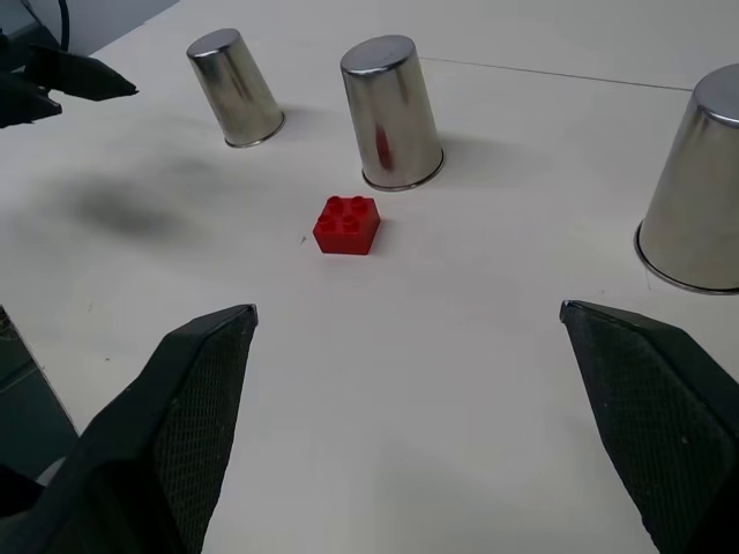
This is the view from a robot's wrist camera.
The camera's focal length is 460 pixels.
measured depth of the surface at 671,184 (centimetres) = 18.8
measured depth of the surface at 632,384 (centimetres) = 7.6
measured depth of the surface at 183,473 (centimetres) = 6.3
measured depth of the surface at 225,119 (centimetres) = 37.1
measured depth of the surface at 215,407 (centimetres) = 7.5
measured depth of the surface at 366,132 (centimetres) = 27.1
